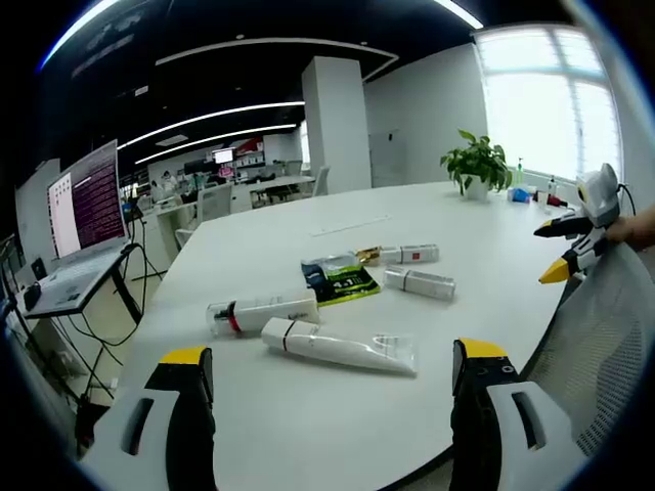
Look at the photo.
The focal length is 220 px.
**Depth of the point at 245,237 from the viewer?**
I'd say 67.8 centimetres.

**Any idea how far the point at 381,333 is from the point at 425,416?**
About 11.8 centimetres apart.

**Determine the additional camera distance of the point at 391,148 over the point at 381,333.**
Close to 326.6 centimetres.

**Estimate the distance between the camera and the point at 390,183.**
378.1 centimetres or so.

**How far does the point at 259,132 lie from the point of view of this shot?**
About 551.6 centimetres from the camera.

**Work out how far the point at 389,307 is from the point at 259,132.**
I get 660.2 centimetres.

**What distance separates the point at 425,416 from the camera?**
Close to 14.4 centimetres.

